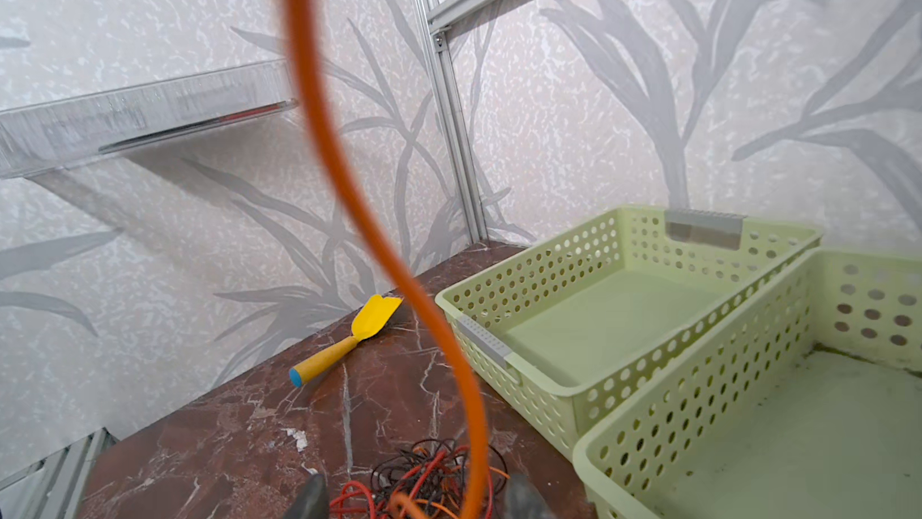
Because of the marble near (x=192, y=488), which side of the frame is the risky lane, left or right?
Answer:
Left.
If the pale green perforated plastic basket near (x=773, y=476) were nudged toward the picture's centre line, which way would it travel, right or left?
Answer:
Left.
